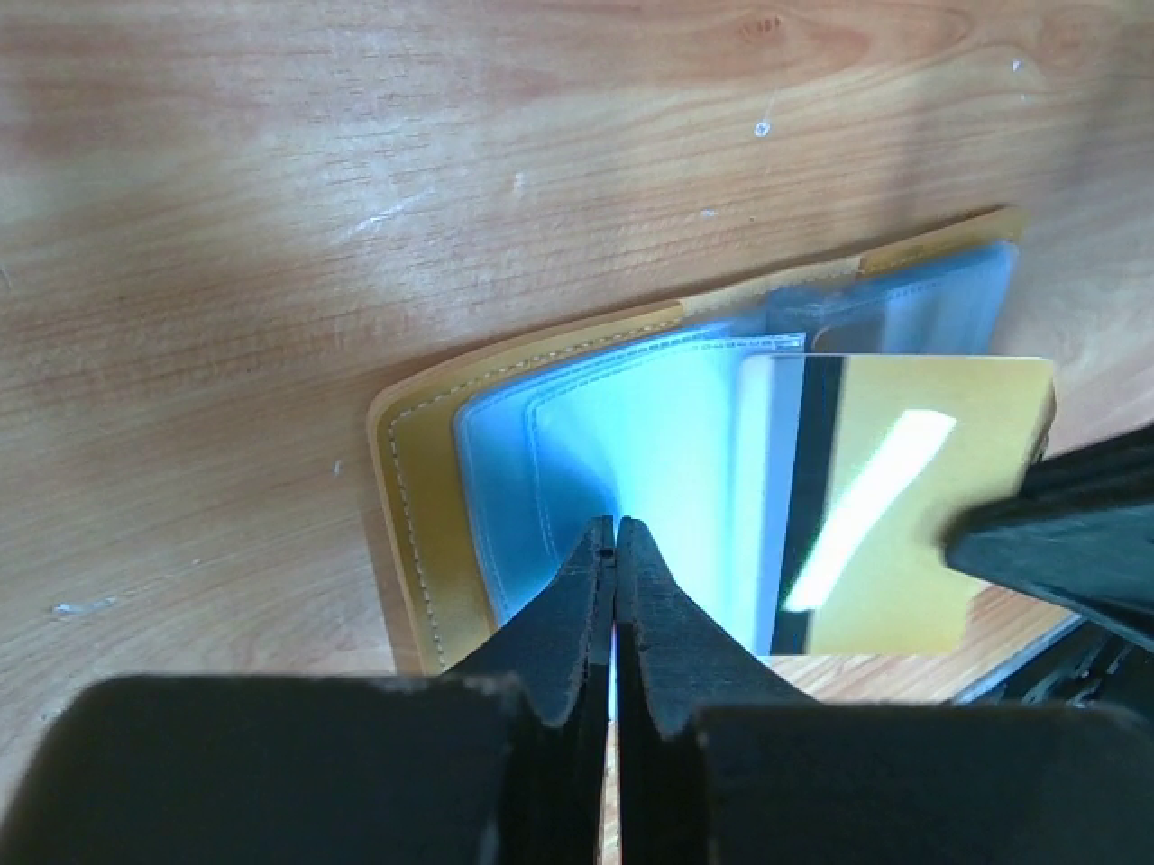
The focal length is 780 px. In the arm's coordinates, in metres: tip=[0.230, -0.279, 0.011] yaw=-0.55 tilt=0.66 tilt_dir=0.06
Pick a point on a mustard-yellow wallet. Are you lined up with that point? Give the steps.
Mustard-yellow wallet: at (641, 413)
Going straight down, the gripper lands at: (593, 512)
Offset right in the image ≈ 0.007 m
Offset up in the image ≈ 0.023 m
Image right, in the arm's axes = (cos(yaw), sin(yaw)) = (cos(-0.55), sin(-0.55)) = (0.853, -0.523)
Image up, in the arm's axes = (-sin(yaw), cos(yaw)) = (0.523, 0.853)
Move = offset right * image right + offset up * image up = 0.007 * (0.853, -0.523) + 0.023 * (0.523, 0.853) = (0.018, 0.016) m
New position = tip + move = (0.230, -0.279) + (0.018, 0.016) = (0.248, -0.263) m
Distance to move = sqrt(0.018^2 + 0.016^2) = 0.024 m
Lined up (within 0.02 m)? 0.024 >= 0.02, so no
